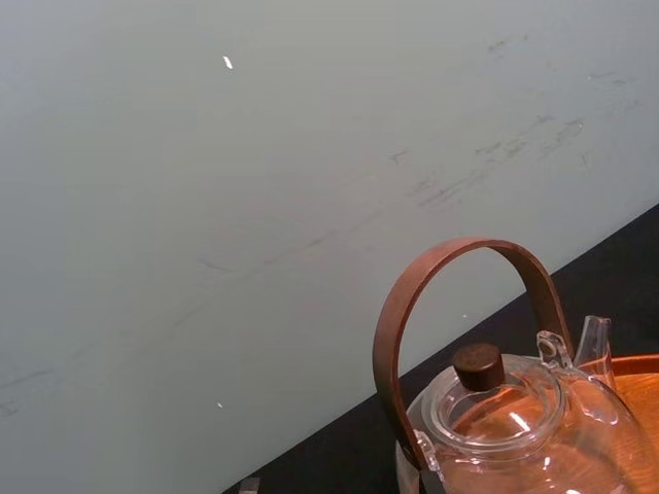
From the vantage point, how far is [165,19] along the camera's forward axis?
34.7 centimetres

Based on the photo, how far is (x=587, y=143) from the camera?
48.5 cm

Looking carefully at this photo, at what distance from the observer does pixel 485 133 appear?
1.463 feet

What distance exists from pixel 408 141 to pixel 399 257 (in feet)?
0.40

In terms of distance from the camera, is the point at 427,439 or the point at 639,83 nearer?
the point at 427,439

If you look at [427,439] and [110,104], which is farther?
[110,104]

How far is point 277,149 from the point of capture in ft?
1.29

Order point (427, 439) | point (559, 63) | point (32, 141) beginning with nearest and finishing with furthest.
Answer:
point (427, 439) → point (32, 141) → point (559, 63)

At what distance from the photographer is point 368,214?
0.43m

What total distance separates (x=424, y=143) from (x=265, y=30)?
0.19m

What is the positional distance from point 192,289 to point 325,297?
0.442 ft

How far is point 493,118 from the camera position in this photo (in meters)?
0.45

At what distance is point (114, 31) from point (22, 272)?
0.742 ft

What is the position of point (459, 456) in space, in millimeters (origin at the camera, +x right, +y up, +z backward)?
(61, -102, -197)

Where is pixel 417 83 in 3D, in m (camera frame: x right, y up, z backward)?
(0.086, 0.166, -0.414)

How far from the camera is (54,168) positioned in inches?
13.83

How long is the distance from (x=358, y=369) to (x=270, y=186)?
223 millimetres

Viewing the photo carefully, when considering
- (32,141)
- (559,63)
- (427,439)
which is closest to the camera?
(427,439)

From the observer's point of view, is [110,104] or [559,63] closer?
[110,104]

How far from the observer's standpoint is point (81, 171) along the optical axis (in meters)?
0.36

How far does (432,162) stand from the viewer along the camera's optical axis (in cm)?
43.5

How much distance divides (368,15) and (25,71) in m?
0.30

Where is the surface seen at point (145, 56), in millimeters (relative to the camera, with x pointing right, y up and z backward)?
(-162, 165, -350)
